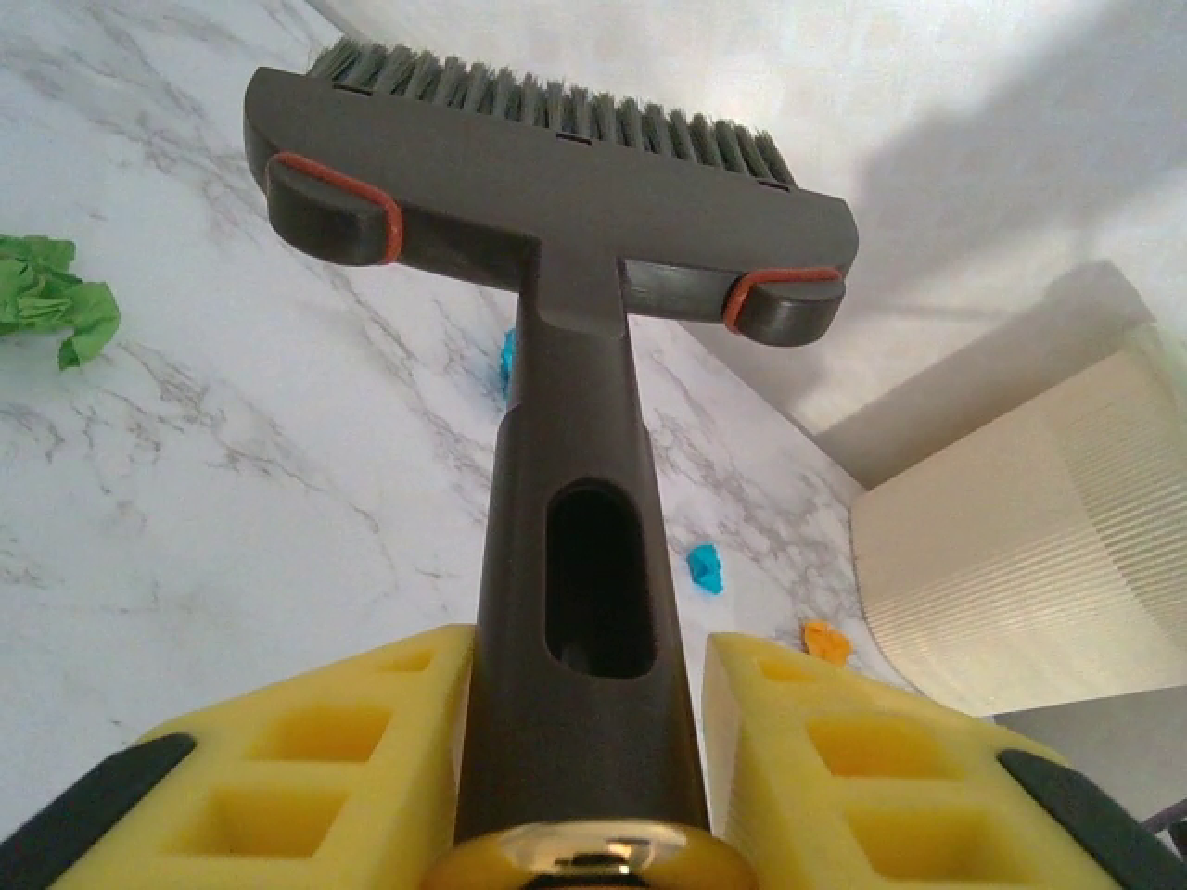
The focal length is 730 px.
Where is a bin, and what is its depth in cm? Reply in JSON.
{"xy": [1019, 557], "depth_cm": 56.2}
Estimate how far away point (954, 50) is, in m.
0.495
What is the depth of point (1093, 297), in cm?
61.3
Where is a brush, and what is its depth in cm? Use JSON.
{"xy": [557, 464], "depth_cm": 9.5}
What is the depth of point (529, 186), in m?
0.152
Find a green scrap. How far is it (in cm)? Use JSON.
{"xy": [47, 306], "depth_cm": 25.3}
